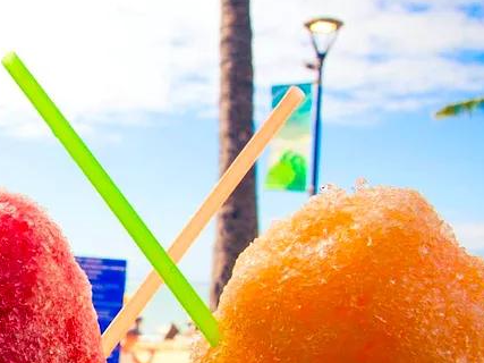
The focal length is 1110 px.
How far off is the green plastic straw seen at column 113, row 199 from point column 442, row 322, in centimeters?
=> Around 11.0 cm, point to point.
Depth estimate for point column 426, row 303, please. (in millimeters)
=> 340 mm from the camera.
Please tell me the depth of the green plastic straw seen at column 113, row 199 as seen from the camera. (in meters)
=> Maybe 0.360 m.
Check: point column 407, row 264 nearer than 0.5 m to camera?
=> Yes
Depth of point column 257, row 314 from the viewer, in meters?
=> Its depth is about 0.355 m.
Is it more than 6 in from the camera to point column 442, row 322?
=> Yes
